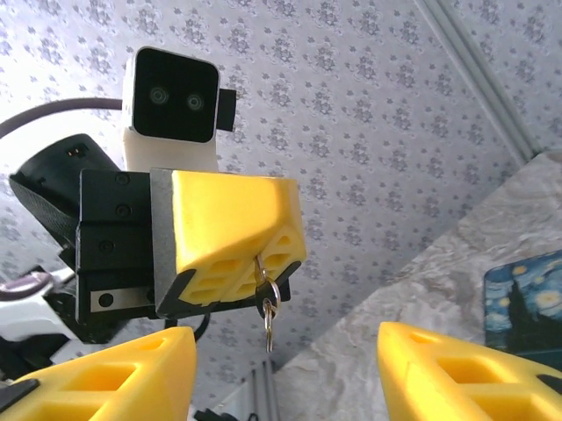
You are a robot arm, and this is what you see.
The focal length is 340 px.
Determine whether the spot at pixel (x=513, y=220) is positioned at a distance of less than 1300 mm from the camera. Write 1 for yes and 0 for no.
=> 1
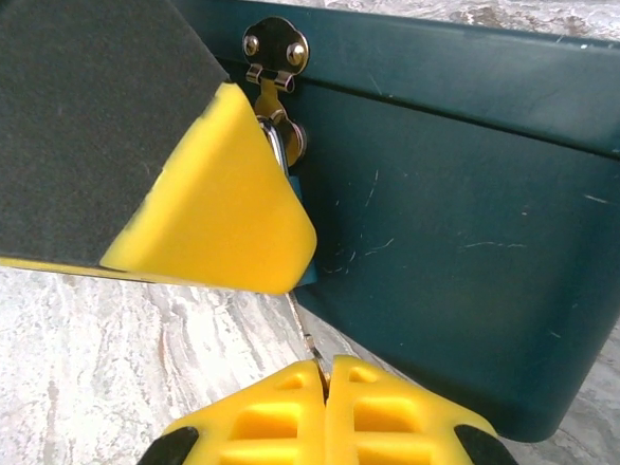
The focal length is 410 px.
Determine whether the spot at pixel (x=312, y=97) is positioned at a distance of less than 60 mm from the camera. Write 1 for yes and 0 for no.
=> 0
